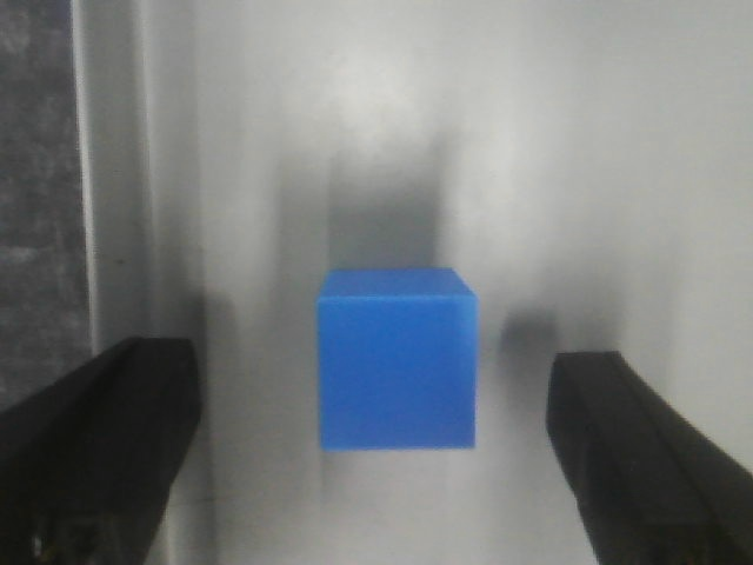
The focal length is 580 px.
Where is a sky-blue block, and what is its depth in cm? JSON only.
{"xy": [398, 328], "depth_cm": 12.2}
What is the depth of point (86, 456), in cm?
8.6
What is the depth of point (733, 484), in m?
0.078
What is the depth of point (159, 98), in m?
0.150
